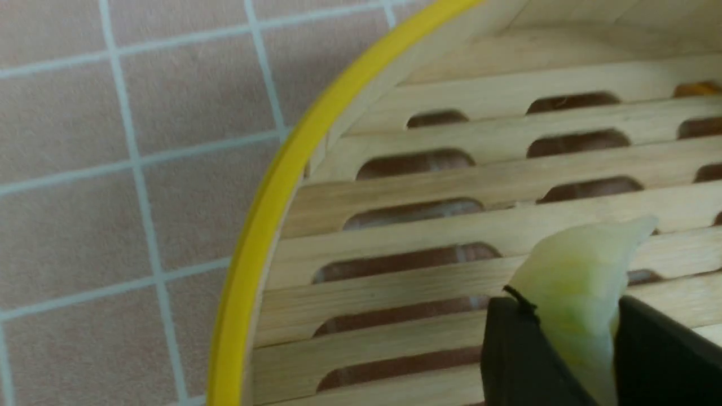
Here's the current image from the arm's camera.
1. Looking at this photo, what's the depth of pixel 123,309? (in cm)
16.5 centimeters
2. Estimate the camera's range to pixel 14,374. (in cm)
15.7 centimeters
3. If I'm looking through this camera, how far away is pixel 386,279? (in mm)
140 millimeters
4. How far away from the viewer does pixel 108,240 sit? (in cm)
16.9 centimeters
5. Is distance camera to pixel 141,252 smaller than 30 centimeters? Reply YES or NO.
YES
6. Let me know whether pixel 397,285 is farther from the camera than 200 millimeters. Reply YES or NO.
NO
